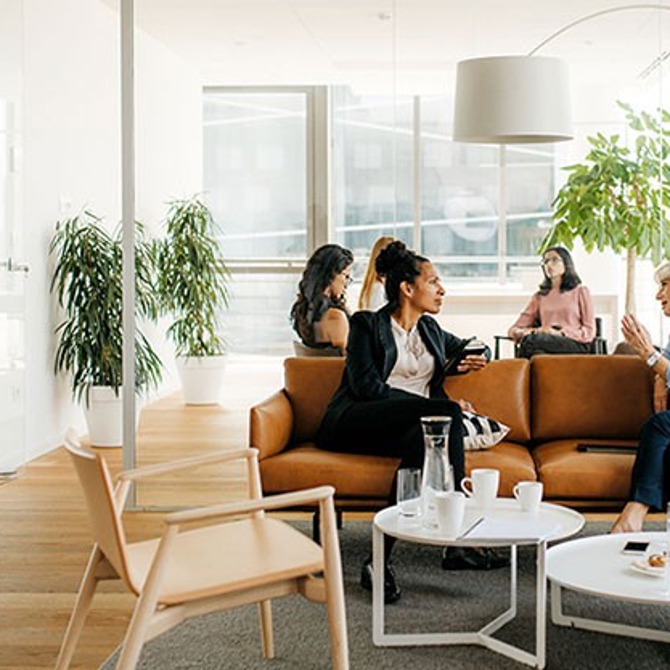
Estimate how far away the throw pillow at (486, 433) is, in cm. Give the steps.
Edges: (464, 431), (510, 431)
Actual span ≈ 17.8 cm
Apparent span = 510 - 464 = 46 px
Focal length ≈ 1210 px
Depth = focal length * actual span / apparent span = 1210 * 17.8 / 46 = 468.2 cm
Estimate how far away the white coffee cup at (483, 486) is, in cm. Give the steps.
Edges: (485, 468), (485, 509)
Actual span ≈ 12.8 cm
Apparent span = 509 - 468 = 41 px
Depth = focal length * actual span / apparent span = 1210 * 12.8 / 41 = 377.8 cm
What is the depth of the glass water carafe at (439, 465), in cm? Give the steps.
Edges: (438, 415), (438, 528)
Actual span ≈ 33.6 cm
Apparent span = 528 - 415 = 113 px
Depth = focal length * actual span / apparent span = 1210 * 33.6 / 113 = 359.8 cm
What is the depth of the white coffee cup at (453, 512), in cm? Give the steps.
Edges: (452, 491), (449, 538)
Actual span ≈ 13.6 cm
Apparent span = sqrt((452 - 449)^2 + (538 - 491)^2) = 47 px
Depth = focal length * actual span / apparent span = 1210 * 13.6 / 47 = 350.1 cm
